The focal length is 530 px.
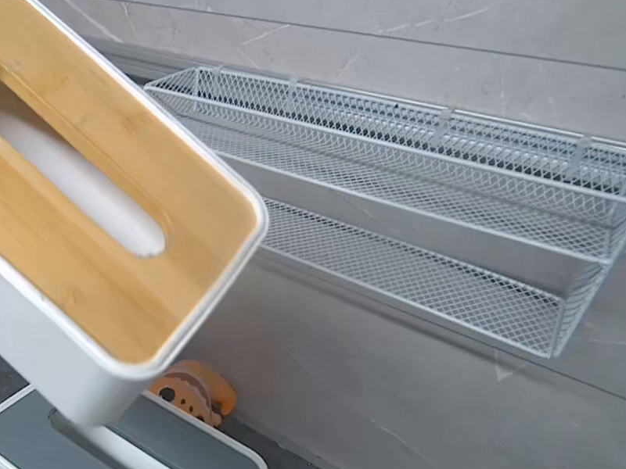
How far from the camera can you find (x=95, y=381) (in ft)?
0.573

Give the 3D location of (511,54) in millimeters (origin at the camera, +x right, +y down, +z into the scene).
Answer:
(157, -140, 567)

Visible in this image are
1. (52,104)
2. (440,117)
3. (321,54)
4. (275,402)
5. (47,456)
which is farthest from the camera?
(275,402)

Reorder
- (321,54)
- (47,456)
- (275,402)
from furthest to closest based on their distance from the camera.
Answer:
(275,402) → (321,54) → (47,456)

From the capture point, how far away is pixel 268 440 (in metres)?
0.727

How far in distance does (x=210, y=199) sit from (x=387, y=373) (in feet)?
1.631

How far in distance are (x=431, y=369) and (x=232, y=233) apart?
0.483 metres

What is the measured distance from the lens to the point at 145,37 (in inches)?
27.66

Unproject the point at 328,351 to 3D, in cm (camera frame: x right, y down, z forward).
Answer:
(1.6, 14.2, 71.0)

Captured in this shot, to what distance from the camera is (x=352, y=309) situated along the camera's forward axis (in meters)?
0.685

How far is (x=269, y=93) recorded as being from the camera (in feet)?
2.074

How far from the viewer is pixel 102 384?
0.174m

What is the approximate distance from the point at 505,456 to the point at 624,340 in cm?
16.1

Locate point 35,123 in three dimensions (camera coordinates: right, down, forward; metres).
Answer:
(-0.123, -0.049, 0.221)

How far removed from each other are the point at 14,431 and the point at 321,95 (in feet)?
1.480

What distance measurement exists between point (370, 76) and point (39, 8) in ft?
1.382

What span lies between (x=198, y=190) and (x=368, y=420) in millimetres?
544

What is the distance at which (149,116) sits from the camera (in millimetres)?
242

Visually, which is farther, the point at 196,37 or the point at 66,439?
the point at 196,37

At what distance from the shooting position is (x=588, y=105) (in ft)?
1.819

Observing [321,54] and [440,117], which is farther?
[321,54]

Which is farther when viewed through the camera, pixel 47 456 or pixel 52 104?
pixel 47 456

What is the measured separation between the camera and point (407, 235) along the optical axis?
643 mm
